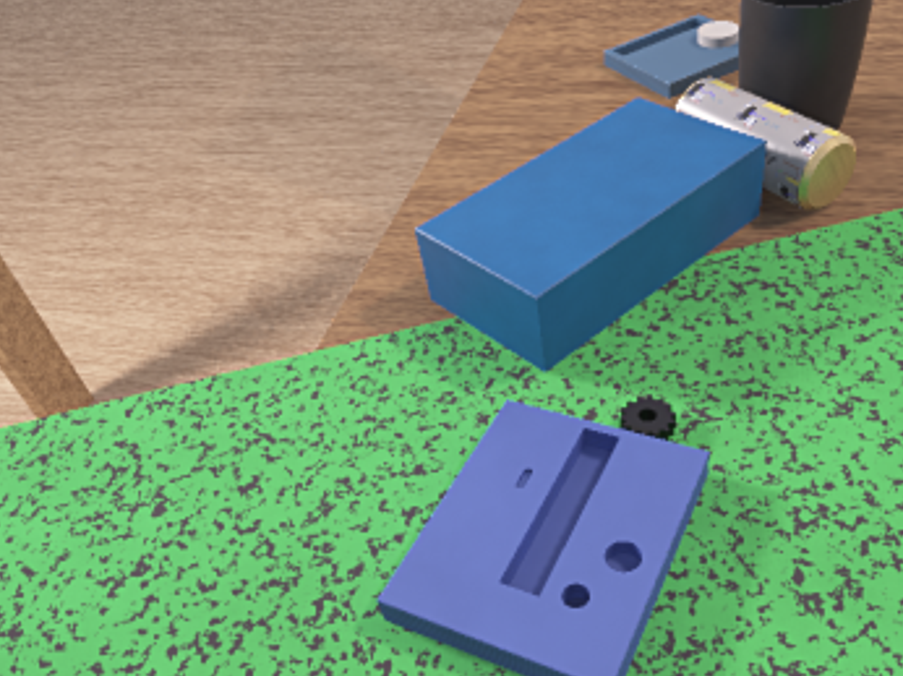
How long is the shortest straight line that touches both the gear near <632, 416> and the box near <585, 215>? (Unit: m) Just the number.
0.060

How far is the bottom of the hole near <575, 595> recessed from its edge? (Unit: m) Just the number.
0.012

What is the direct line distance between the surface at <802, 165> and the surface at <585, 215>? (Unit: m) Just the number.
0.158

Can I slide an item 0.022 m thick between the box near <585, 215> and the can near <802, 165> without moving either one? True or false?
false

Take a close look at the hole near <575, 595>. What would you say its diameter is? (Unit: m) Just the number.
0.013

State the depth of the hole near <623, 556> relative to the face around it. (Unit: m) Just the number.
0.010

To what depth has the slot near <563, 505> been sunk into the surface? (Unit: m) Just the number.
0.013

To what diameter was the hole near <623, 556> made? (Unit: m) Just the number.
0.017

